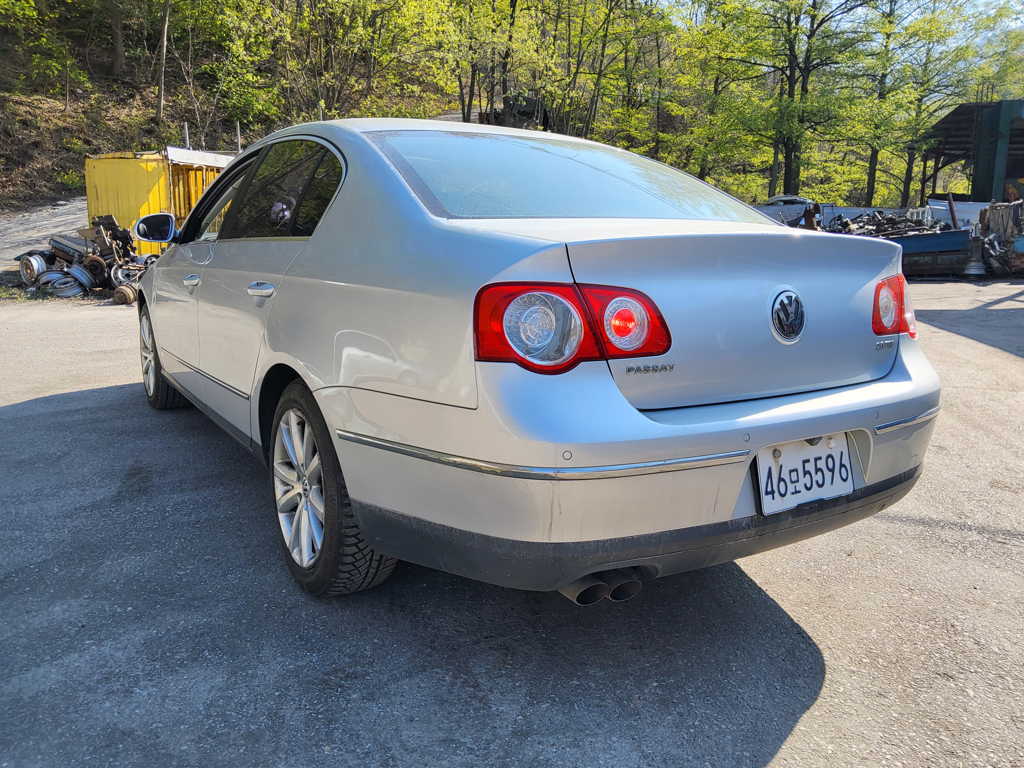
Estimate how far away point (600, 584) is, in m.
1.66
